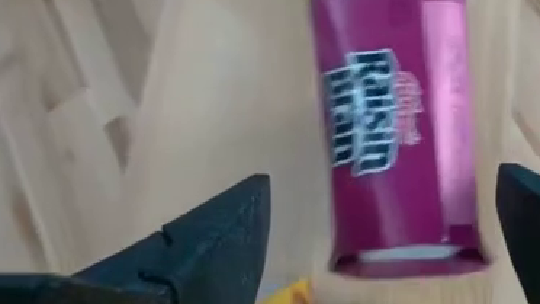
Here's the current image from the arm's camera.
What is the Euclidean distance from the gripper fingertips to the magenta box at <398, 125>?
1.5 cm

